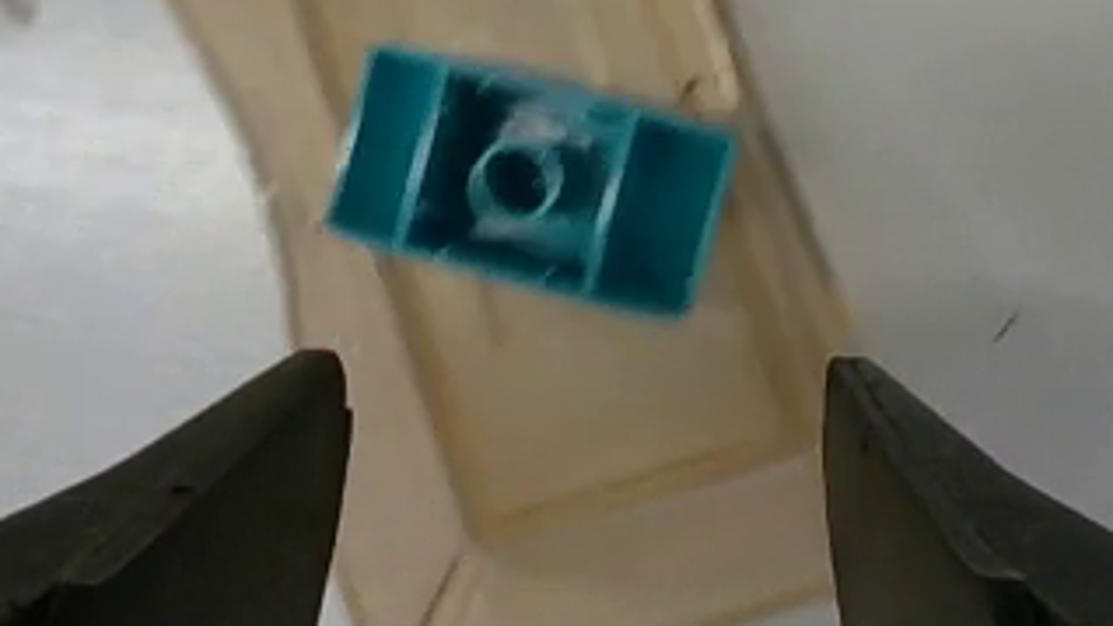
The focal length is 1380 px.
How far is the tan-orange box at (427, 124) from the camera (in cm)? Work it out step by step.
Real size: about 9.1 cm
Opposite edges: (260, 180), (728, 24)
Size in pixels = sqrt((728 - 260)^2 + (180 - 24)^2) = 493 px
Depth = focal length * real size / size in pixels = 1380 * 9.1 / 493 = 25.5 cm
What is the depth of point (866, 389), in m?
0.13
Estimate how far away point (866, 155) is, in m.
0.25
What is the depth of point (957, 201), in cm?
25.2
